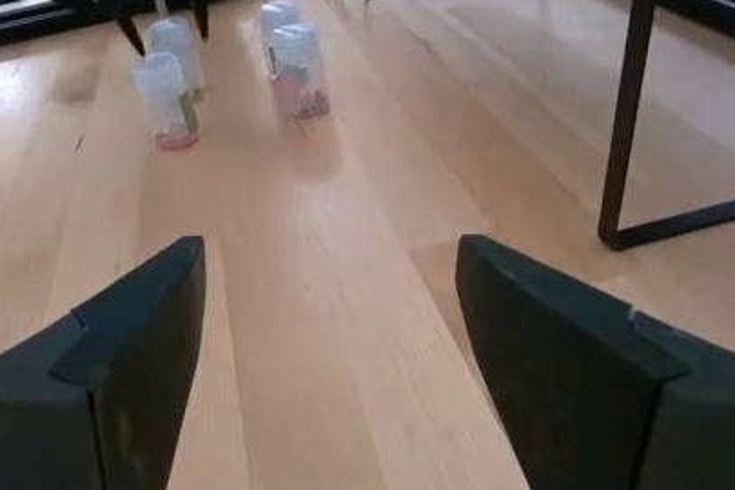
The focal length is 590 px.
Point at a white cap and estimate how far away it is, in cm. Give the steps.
Pixel: (294, 42)
Endpoints: (275, 50), (316, 38)
Apparent size = sqrt((316 - 275)**2 + (50 - 38)**2) = 43 px
True size ~ 3.0 cm
Distance = focal length * true size / apparent size = 590 * 3.0 / 43 = 41.2 cm
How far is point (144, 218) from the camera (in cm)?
35.6
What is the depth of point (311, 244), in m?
0.312
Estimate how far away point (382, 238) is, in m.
0.307
